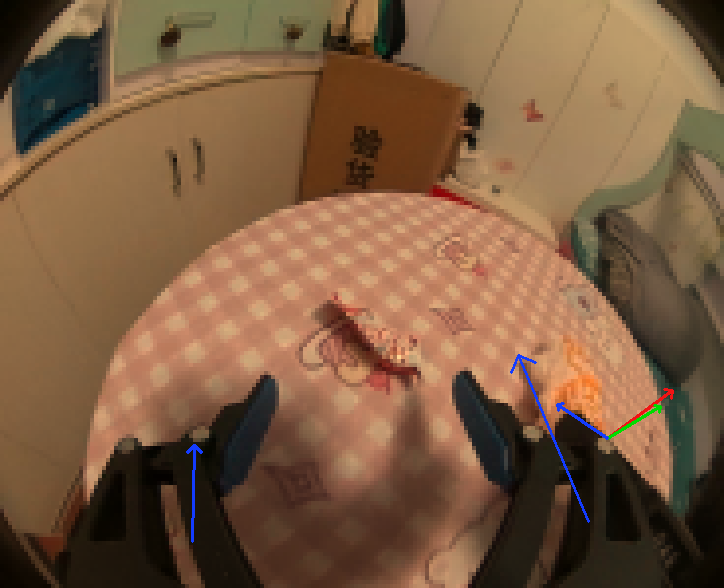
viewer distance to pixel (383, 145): 78.2 centimetres.
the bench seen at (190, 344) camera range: 13.2 centimetres.
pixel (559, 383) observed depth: 14.5 centimetres.
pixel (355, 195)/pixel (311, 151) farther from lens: Pixel (311, 151).
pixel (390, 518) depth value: 10.1 centimetres.
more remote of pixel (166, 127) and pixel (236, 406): Pixel (166, 127).
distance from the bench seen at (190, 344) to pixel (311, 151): 95.1 centimetres.
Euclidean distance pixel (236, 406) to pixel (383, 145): 88.3 centimetres.
